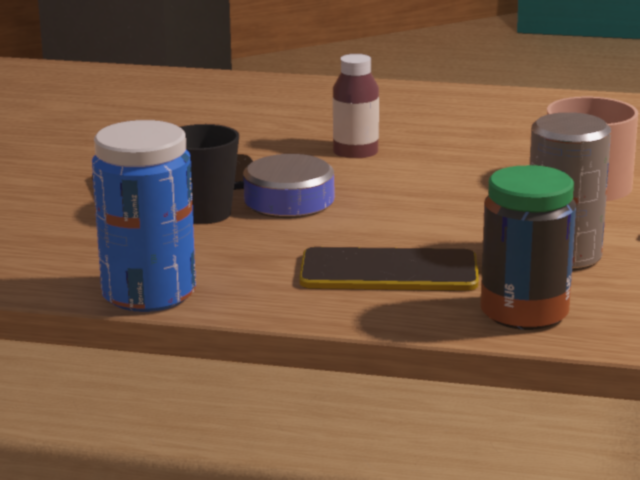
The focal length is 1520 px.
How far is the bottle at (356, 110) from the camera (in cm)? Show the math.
Physical size ≈ 10.5 cm
Edge pixels: (356, 54), (356, 158)
Size in the image = 158 − 54 = 104 px
Distance from the camera = focal length × physical size / size in the image = 1520 × 10.5 / 104 = 153.5 cm
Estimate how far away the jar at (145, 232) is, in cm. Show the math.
Physical size ≈ 15.2 cm
Edge pixels: (137, 121), (151, 311)
Size in the image = √((151 − 137)² + (311 − 121)²) = 191 px
Distance from the camera = focal length × physical size / size in the image = 1520 × 15.2 / 191 = 121.0 cm
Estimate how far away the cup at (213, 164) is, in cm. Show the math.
Physical size ≈ 9.2 cm
Edge pixels: (208, 124), (222, 220)
Size in the image = √((222 − 208)² + (220 − 124)²) = 97 px
Distance from the camera = focal length × physical size / size in the image = 1520 × 9.2 / 97 = 144.2 cm
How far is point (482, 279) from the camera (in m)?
1.199
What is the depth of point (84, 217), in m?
1.407
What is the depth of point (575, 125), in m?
1.263
